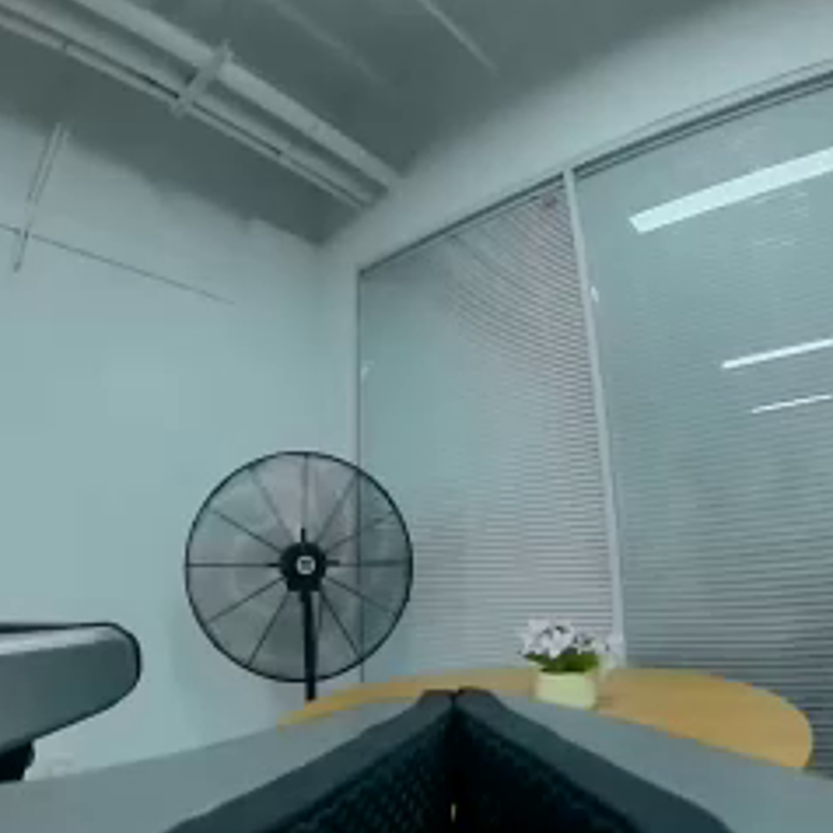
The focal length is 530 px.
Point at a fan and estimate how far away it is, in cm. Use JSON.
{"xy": [299, 551], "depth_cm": 174.7}
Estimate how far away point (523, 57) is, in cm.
201.2
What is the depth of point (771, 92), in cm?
135.9
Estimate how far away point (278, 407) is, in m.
2.178
